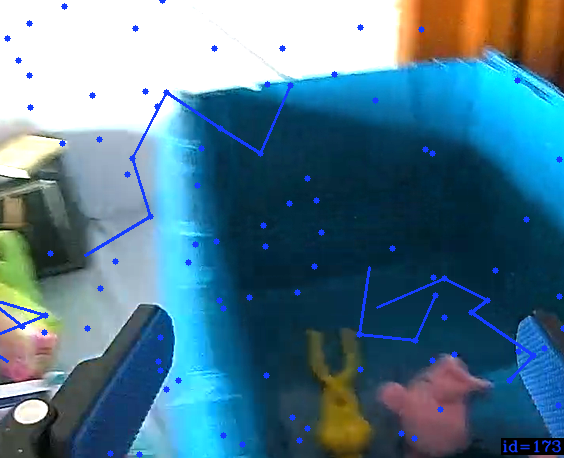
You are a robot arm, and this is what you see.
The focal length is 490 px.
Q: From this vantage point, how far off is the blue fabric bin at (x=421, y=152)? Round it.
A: about 24 inches
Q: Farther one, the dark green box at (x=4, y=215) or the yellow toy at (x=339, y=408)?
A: the dark green box
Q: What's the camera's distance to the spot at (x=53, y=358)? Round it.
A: about 23 inches
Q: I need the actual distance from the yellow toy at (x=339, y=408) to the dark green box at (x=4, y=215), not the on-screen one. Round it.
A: about 21 inches
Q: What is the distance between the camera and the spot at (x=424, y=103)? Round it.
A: about 22 inches
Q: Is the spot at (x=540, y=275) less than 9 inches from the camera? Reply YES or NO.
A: NO
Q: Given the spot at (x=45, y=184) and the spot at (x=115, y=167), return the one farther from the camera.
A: the spot at (x=115, y=167)
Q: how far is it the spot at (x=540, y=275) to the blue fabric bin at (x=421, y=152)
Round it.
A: about 9 inches
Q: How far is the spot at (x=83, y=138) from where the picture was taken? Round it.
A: about 30 inches
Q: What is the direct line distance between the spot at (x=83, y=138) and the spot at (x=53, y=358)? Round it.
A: about 14 inches
